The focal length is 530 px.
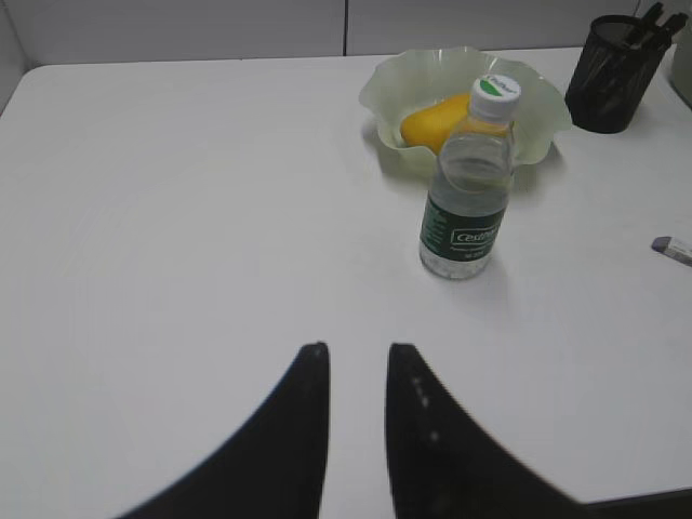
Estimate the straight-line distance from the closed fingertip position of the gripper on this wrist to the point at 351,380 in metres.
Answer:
0.271

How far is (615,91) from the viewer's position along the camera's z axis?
56.7cm

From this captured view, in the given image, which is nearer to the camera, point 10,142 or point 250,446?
point 250,446

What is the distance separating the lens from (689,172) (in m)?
0.563

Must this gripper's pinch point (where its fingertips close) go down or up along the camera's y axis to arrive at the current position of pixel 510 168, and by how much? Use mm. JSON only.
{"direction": "up", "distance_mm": 87}

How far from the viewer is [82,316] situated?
41.2 centimetres

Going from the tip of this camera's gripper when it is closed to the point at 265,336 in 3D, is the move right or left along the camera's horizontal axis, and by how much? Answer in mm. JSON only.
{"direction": "left", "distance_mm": 64}

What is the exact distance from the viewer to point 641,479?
34.5 centimetres

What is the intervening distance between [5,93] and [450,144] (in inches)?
20.46

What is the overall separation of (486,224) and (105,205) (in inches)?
13.47

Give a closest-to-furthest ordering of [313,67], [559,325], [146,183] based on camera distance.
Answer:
[559,325]
[146,183]
[313,67]

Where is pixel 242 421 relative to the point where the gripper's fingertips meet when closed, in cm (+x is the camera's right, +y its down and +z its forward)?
(-7.2, 8.6, 23.9)

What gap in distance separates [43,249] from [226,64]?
33.8 centimetres

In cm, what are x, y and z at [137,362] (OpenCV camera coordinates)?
(-15.0, 8.8, 38.6)

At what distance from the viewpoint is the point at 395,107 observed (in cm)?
59.4

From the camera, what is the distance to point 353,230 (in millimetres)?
486

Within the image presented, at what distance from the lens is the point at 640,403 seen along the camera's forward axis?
38.1 centimetres

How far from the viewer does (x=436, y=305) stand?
0.432 meters

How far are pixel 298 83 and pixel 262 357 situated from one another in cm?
38.2

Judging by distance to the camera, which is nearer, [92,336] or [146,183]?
[92,336]

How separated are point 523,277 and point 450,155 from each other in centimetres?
14.5

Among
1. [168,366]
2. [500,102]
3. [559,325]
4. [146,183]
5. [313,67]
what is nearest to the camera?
[500,102]

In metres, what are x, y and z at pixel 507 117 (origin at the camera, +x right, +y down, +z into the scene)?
(0.105, -0.080, 0.346)

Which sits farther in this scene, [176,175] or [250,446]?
[176,175]

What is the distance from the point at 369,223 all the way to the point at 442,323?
123mm

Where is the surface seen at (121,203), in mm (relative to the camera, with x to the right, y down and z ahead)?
(-209, -34, 499)

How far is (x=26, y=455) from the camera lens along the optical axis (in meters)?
0.338
